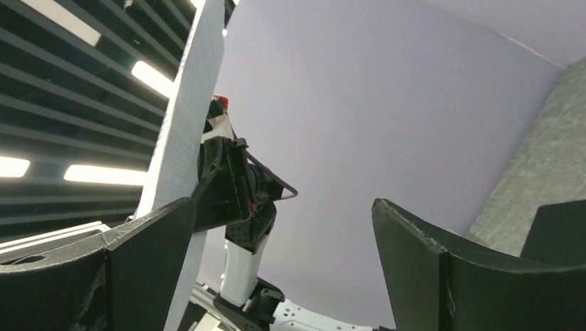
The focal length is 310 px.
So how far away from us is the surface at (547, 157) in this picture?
Approximately 62.6cm
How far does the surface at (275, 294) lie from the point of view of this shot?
Approximately 61.7cm
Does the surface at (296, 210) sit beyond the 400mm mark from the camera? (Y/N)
Y
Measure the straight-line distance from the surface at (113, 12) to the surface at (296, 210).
Approximately 203.6cm
